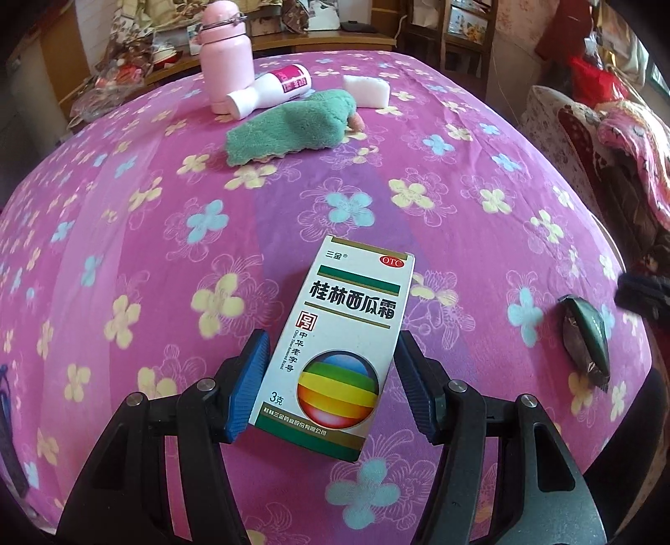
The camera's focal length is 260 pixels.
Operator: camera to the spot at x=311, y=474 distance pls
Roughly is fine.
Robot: 10 cm
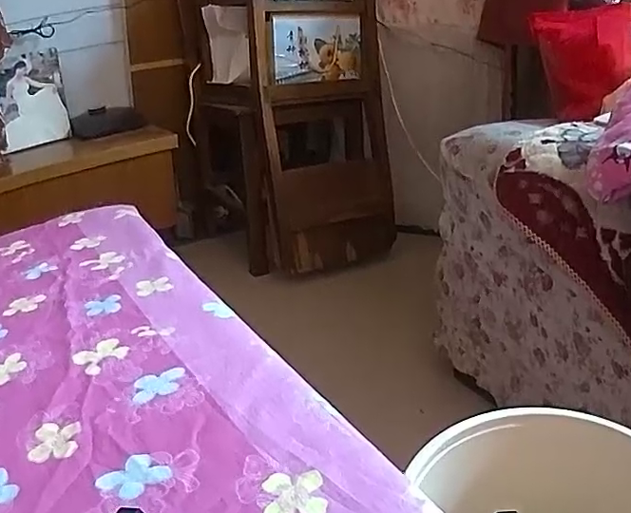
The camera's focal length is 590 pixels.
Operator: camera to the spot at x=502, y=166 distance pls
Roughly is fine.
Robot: 84 cm
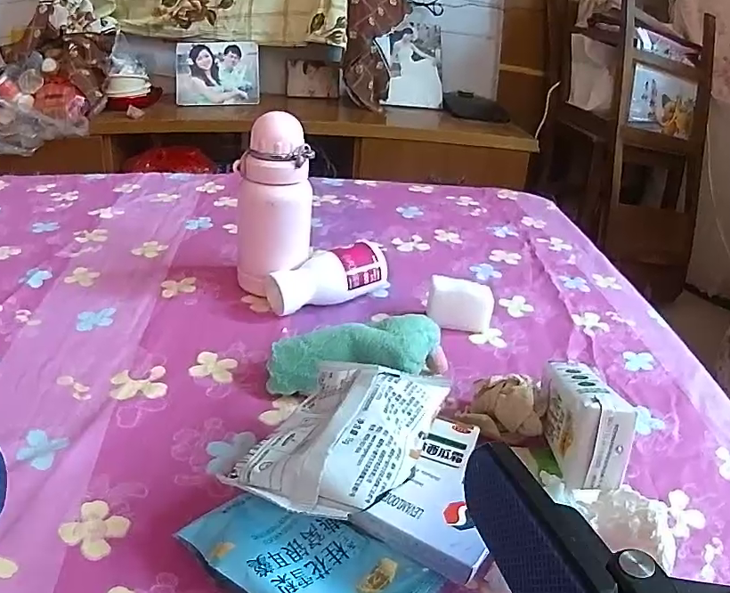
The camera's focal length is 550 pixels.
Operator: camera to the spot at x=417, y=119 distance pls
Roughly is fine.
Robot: 160 cm
